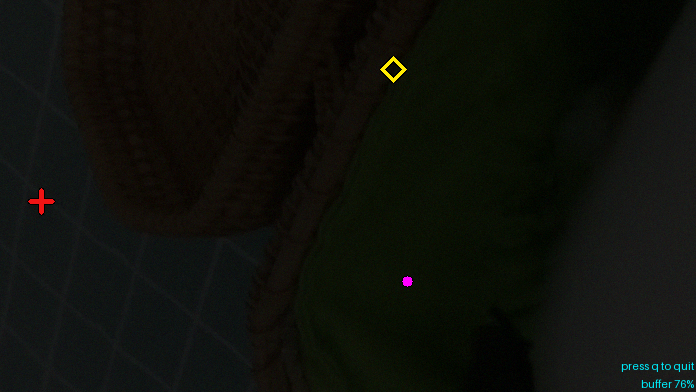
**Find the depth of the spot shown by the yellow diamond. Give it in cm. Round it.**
21 centimetres

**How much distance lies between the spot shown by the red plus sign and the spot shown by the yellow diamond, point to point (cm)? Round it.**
33 centimetres

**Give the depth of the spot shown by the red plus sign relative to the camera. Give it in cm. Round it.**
50 centimetres

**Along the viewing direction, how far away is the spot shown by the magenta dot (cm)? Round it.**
24 centimetres

